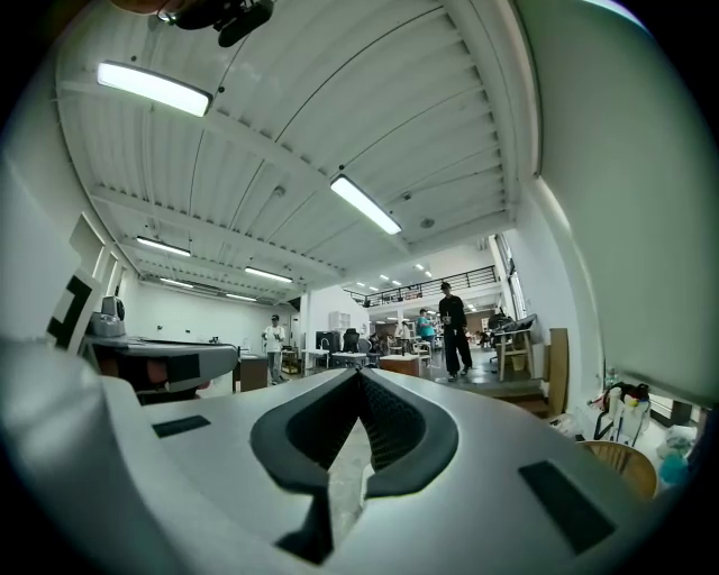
The camera sees pixel (335, 221) at a depth of 2.57 m.
The scene depth at pixel (320, 285) is 4.92 m.
As for pixel (482, 145) and pixel (504, 388), the farther away is pixel (504, 388).
The distance of pixel (320, 285) from pixel (360, 189) is about 3.65 m.
Ranking pixel (364, 349) and pixel (420, 234) by depth, the farther comes out as pixel (364, 349).
The 3D distance between pixel (482, 145) and pixel (504, 388) comes to 3.08 m.
Judging by eye, pixel (360, 189) is 1.60 m from the camera.
The real-world distance between pixel (364, 349) and pixel (420, 234) is approximately 3.00 m.
